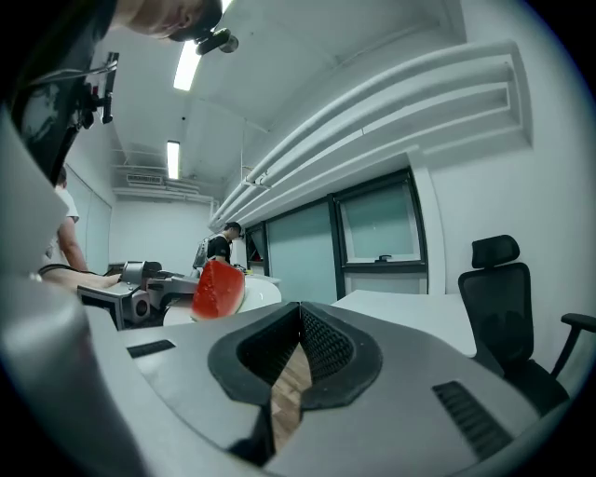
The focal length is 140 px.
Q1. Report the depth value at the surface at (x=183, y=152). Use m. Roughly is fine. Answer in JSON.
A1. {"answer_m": 2.2}

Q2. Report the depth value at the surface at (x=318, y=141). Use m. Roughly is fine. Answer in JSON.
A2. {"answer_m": 1.0}

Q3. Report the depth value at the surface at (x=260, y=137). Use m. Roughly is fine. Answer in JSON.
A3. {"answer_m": 2.2}

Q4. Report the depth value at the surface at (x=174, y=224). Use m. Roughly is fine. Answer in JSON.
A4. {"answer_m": 3.1}

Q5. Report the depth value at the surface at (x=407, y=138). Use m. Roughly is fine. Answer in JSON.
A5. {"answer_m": 0.8}

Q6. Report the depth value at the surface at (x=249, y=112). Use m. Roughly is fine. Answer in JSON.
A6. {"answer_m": 1.6}

